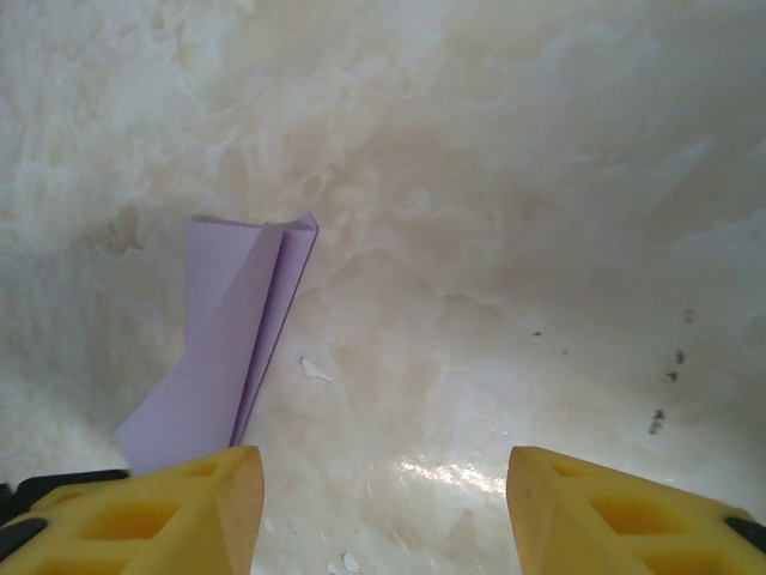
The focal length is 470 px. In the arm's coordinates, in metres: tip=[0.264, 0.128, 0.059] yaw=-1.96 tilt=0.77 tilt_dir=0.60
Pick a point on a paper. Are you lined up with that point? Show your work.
Paper: pixel (243, 268)
Where the gripper would land, going straight down: (497, 410)
Offset right in the picture ≈ -0.108 m
Offset up in the picture ≈ 0.039 m
Picture right, in the arm's axes = (cos(yaw), sin(yaw)) = (cos(-1.96), sin(-1.96)) = (-0.379, -0.925)
Picture up, in the arm's axes = (-sin(yaw), cos(yaw)) = (0.925, -0.379)
Move = offset right * picture right + offset up * picture up = -0.108 * (-0.379, -0.925) + 0.039 * (0.925, -0.379) = (0.077, 0.085) m
Goal = tip + move = (0.264, 0.128) + (0.077, 0.085) = (0.341, 0.213) m
Length of the move = sqrt(0.077^2 + 0.085^2) = 0.115 m
Lined up (within 0.02 m)? 0.115 >= 0.02, so no
